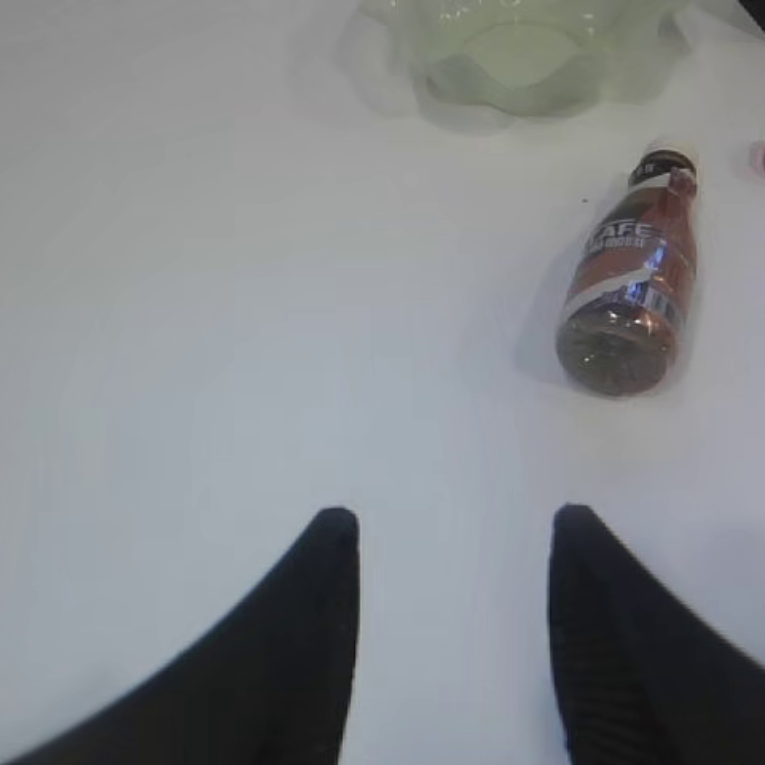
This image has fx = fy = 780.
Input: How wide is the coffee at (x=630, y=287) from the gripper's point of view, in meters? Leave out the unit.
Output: 0.055
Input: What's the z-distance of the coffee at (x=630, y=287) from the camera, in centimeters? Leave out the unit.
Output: 36.3
